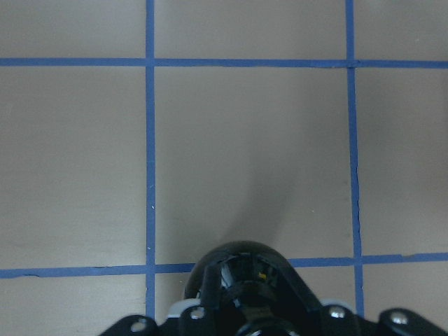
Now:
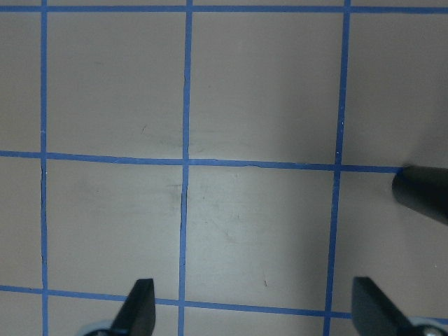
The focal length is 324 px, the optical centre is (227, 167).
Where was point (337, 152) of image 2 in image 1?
[149, 248]
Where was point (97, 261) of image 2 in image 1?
out of view
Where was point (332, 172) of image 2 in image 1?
[143, 276]
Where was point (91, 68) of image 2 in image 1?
out of view
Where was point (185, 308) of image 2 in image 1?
out of view
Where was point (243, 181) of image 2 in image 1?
[16, 300]
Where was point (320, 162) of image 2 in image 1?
[125, 263]
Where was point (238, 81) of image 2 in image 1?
[4, 157]
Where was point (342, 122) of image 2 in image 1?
[152, 206]
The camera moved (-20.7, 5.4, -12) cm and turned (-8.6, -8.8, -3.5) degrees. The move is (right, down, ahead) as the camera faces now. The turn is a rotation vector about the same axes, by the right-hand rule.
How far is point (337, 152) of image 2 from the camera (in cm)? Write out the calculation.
In image 1: (149, 248)
Lens distortion: small
Without the rotation = (149, 248) rotated by (8.6, 8.8, 3.5) degrees = (198, 193)
Parallax in x = 198 − 337 = -139 px
Pixels from centre = 198 − 227 = -29 px
Depth = (focal length × move right − pixels from centre × move ahead) / parallax = (324 × (-20.7) − (-29) × (-12)) / (-139) = (-6706.8 − 348) / (-139) = -7054.8 / (-139) = 50.8 cm
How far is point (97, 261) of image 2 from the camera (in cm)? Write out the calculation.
In image 1: out of view, so can't triangulate
Depth by eye ≈ 55.1 cm
